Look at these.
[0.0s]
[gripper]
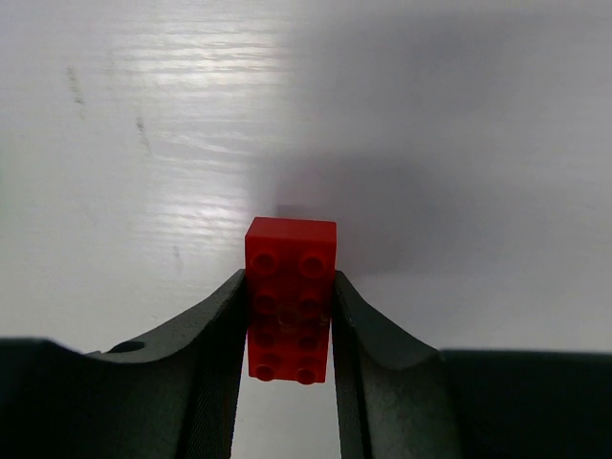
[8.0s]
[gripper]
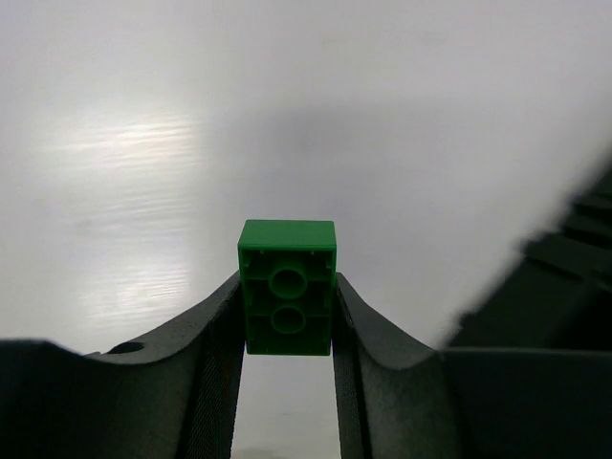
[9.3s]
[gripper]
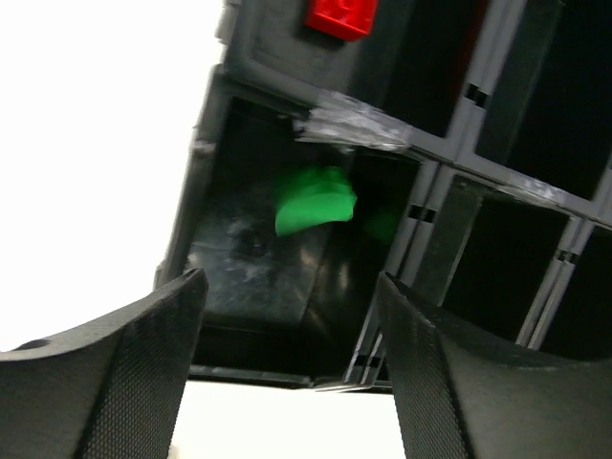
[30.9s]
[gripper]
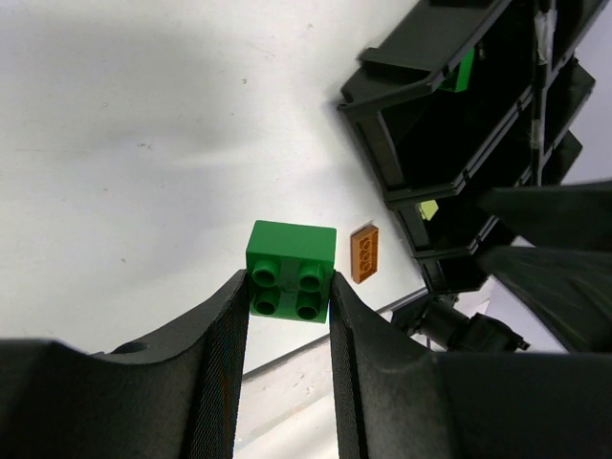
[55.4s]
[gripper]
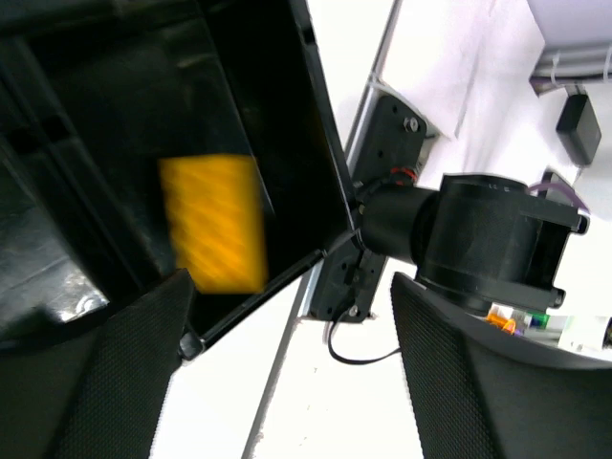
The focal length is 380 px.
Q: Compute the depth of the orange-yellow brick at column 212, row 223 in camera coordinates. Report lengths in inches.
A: In this image, the depth of the orange-yellow brick at column 212, row 223 is roughly 7.7 inches.
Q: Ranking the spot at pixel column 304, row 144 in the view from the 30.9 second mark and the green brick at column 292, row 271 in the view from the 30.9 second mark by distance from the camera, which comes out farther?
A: Between the green brick at column 292, row 271 in the view from the 30.9 second mark and the spot at pixel column 304, row 144 in the view from the 30.9 second mark, the one that lies farther from the camera is the spot at pixel column 304, row 144 in the view from the 30.9 second mark.
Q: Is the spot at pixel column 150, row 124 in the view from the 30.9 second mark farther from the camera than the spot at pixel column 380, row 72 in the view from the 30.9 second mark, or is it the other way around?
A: Of the spot at pixel column 150, row 124 in the view from the 30.9 second mark and the spot at pixel column 380, row 72 in the view from the 30.9 second mark, the one sitting further away is the spot at pixel column 380, row 72 in the view from the 30.9 second mark.
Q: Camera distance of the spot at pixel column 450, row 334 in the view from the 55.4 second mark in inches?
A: Measured from the camera, the spot at pixel column 450, row 334 in the view from the 55.4 second mark is 3.6 inches away.
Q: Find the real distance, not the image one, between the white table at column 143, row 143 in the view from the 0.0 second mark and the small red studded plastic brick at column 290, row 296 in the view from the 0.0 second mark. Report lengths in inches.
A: The direct distance between the white table at column 143, row 143 in the view from the 0.0 second mark and the small red studded plastic brick at column 290, row 296 in the view from the 0.0 second mark works out to 3.3 inches.
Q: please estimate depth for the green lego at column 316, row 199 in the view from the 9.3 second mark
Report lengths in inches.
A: The green lego at column 316, row 199 in the view from the 9.3 second mark is at a depth of 8.6 inches.
